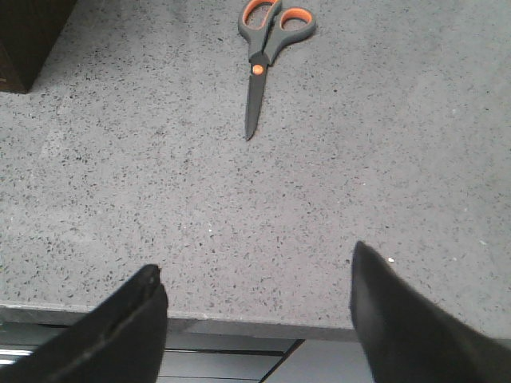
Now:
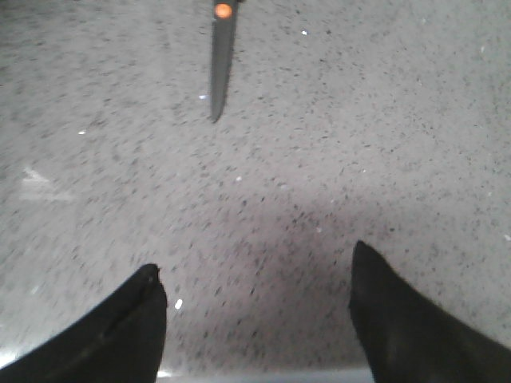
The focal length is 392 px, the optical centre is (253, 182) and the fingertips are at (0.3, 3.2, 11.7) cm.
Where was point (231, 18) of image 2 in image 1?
[263, 75]
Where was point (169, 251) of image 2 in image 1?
[209, 224]
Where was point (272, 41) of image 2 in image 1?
[293, 92]
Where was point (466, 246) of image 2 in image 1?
[448, 245]
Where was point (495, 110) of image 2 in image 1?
[466, 152]
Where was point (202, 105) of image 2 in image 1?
[239, 129]
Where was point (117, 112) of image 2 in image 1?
[176, 128]
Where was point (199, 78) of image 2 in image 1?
[237, 111]
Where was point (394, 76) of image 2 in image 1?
[385, 122]
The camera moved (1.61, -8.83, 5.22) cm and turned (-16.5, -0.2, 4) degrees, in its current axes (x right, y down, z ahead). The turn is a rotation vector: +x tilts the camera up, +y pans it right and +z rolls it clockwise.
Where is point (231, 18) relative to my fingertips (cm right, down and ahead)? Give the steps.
Match in image 1: (263, 75)
Lens distortion: small
With the camera's turn undone = (263, 75) rotated by (16.5, 0.2, -4) degrees = (253, -61)
Parallax in y = -61 − 18 = -79 px
Pixels from centre = -61 − 182 = -243 px
Depth = (focal length × move down − pixels from centre × move ahead) ÷ parallax = (392 × (-8.83) − (-243) × 5.22) ÷ (-79) = (-3461.36 − (-1268.46)) ÷ (-79) = -2192.9 ÷ (-79) = 27.8 cm
Right of the camera = (x − centre x) × depth ÷ focal length = (231 − 253) × 27.8 ÷ 392 = -1.6 cm
Down from the camera = (y − centre y) × depth ÷ focal length = (18 − 182) × 27.8 ÷ 392 = -11.6 cm
From the fingertips = (right, down, depth) − fingertips = (-1.6, -11.6, 27.8) − (0.3, 3.2, 11.7) = (-1.9, -14.8, 16.1) cm
Between the fingers? no
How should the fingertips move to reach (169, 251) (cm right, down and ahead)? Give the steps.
Match in image 1: (209, 224)
Lens distortion: small
With the camera's turn undone = (209, 224) rotated by (16.5, 0.2, -4) degrees = (209, 113)
Parallax in y = 113 − 251 = -138 px
Pixels from centre = 113 − 182 = -69 px
Depth = (focal length × move down − pixels from centre × move ahead) ÷ parallax = (392 × (-8.83) − (-69) × 5.22) ÷ (-138) = (-3461.36 − (-360.18)) ÷ (-138) = -3101.18 ÷ (-138) = 22.5 cm
Right of the camera = (x − centre x) × depth ÷ focal length = (169 − 253) × 22.5 ÷ 392 = -4.8 cm
Down from the camera = (y − centre y) × depth ÷ focal length = (251 − 182) × 22.5 ÷ 392 = 4.0 cm
From the fingertips = (right, down, depth) − fingertips = (-4.8, 4.0, 22.5) − (0.3, 3.2, 11.7) = (-5.1, 0.8, 10.8) cm
Between the fingers? no
